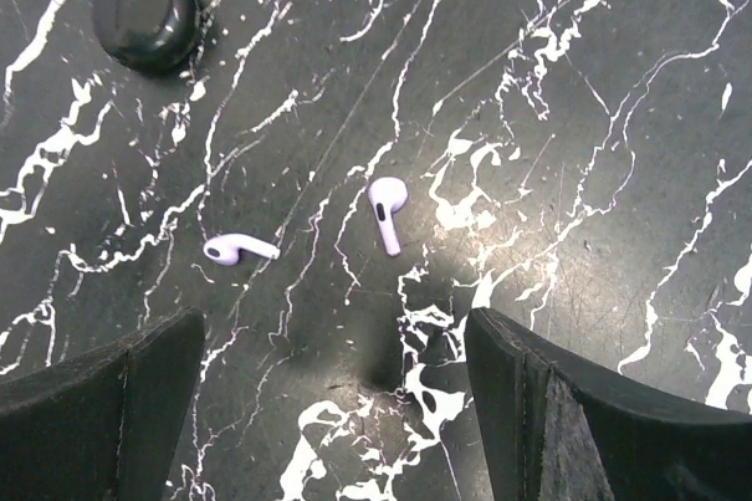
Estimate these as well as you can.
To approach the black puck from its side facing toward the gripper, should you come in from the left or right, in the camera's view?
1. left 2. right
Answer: 2.
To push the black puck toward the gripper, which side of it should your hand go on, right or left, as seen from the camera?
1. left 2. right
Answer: 1.
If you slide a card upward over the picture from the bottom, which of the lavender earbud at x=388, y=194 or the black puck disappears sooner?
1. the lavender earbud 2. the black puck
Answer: 1.
